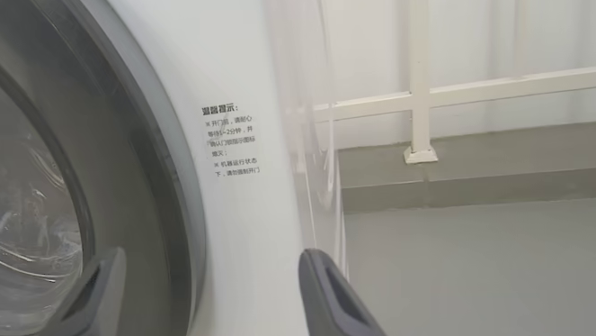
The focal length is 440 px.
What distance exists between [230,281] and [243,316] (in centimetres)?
3.4

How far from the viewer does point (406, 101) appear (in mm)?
1246

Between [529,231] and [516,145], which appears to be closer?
[529,231]

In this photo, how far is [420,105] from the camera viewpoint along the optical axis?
1.248 m

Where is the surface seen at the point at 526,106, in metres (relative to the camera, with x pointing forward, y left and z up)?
(1.319, -0.576, 0.151)

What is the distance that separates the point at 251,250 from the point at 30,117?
0.566ft

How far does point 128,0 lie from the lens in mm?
252

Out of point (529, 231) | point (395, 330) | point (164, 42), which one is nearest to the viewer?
point (164, 42)

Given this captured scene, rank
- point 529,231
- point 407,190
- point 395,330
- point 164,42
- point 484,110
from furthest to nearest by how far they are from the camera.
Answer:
point 484,110 → point 407,190 → point 529,231 → point 395,330 → point 164,42

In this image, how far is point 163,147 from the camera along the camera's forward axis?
257 mm

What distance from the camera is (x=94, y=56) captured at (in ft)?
0.753

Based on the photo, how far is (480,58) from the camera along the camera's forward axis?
123.4 cm

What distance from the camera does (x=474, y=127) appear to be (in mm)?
1348

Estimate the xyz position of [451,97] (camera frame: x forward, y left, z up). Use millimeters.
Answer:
(1236, -368, 168)

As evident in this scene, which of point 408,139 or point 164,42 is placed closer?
point 164,42

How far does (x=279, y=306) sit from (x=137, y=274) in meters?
0.109

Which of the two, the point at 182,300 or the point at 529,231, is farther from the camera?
the point at 529,231

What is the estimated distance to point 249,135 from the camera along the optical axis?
277 millimetres

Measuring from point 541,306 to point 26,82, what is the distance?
0.849m

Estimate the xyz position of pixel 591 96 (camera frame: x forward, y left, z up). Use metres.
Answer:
(1.295, -0.715, 0.169)

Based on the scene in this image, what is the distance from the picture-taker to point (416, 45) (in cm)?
120.6

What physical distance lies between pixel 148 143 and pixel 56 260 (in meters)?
0.197

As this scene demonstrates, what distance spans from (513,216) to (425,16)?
0.505 meters
